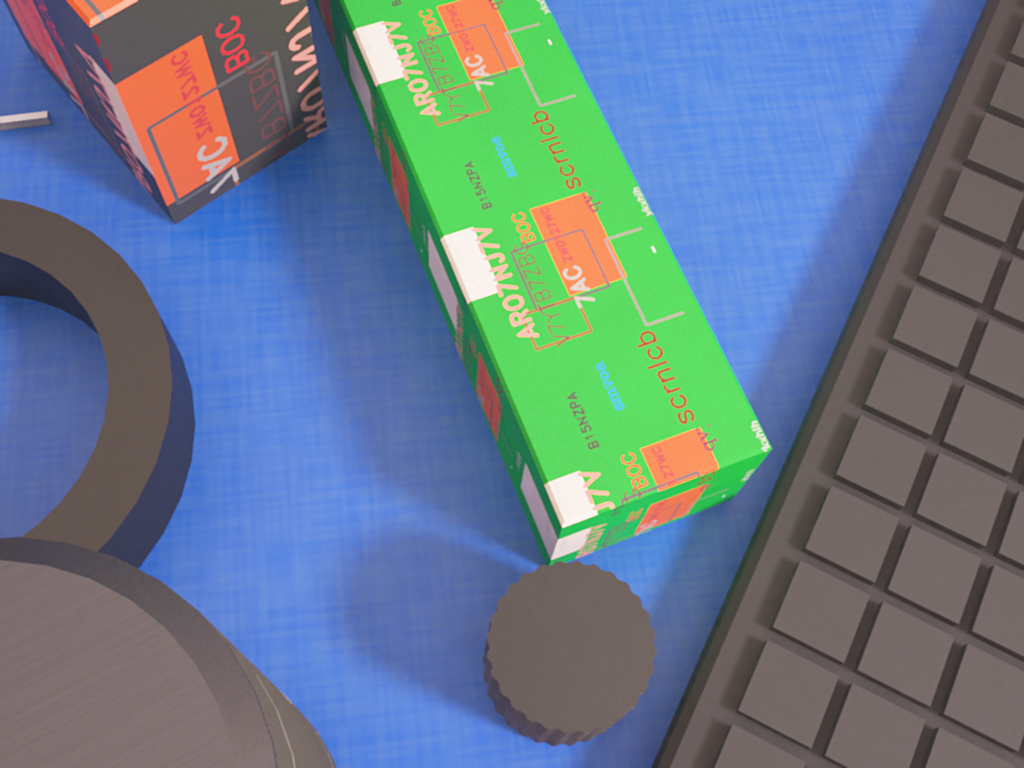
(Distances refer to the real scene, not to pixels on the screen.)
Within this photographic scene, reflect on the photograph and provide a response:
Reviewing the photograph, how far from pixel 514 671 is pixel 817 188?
0.515 feet

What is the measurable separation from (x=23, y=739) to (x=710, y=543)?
164mm

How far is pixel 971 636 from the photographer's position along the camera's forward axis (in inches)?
9.37

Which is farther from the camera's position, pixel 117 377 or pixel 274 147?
pixel 274 147

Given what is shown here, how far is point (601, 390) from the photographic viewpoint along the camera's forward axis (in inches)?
9.09

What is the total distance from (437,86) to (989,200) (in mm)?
139

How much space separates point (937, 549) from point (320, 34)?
8.15 inches

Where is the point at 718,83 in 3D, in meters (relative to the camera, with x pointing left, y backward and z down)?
(-0.057, -0.309, -0.083)

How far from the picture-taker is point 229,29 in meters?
0.24

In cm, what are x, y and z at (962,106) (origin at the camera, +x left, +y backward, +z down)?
(-11.8, -29.3, -7.3)

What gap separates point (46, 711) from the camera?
13.1cm

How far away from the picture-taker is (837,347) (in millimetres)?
271

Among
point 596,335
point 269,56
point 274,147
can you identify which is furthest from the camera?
point 274,147

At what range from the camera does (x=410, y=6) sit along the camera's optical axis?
26.7cm

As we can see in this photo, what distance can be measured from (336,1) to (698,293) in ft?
0.38

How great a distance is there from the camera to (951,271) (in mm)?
269

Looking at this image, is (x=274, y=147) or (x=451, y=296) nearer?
(x=451, y=296)

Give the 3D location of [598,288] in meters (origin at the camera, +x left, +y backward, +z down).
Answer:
(-0.019, -0.240, -0.021)

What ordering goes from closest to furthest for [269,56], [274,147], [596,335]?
[596,335] < [269,56] < [274,147]

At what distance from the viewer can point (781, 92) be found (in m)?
0.31

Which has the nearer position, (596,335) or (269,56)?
(596,335)

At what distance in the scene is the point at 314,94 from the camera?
0.28m

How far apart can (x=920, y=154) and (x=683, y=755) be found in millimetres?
170
